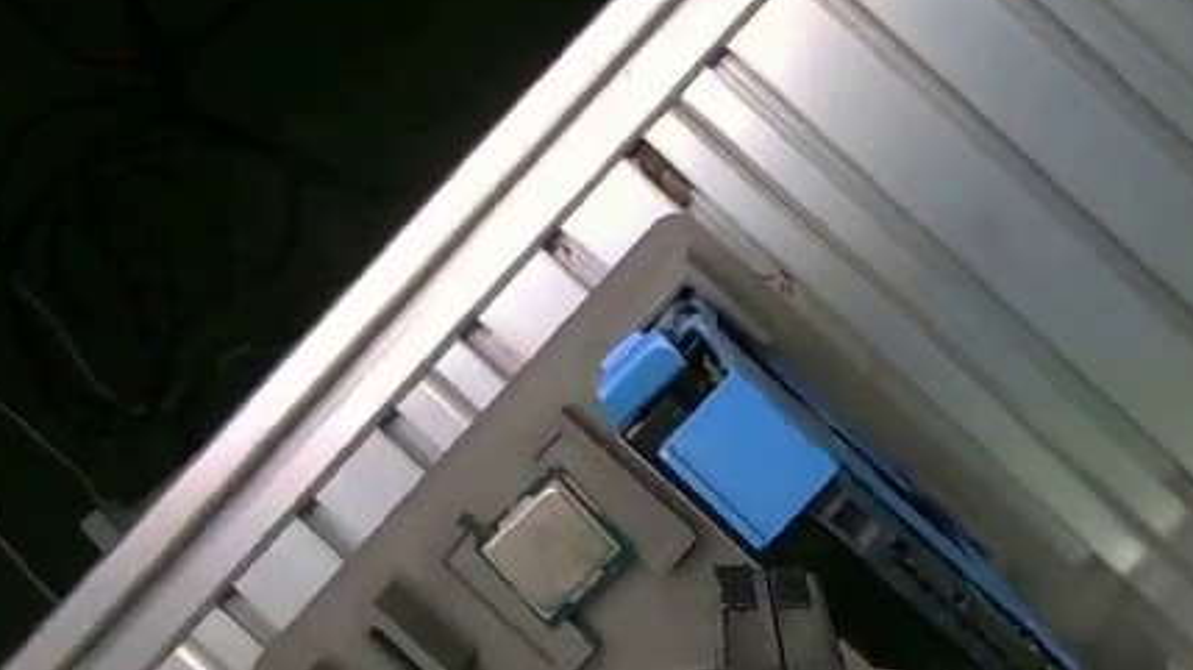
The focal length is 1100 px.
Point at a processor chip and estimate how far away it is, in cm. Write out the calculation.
Location: (549, 549)
Endpoints: (513, 507), (593, 587)
Span in the image = sqrt((593 - 513)^2 + (587 - 507)^2) = 113 px
Real span ≈ 3.5 cm
Distance = focal length * real span / span in the image = 1100 * 3.5 / 113 = 34.1 cm
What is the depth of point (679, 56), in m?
0.355
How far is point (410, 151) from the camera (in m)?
1.190
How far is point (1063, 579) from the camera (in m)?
0.350
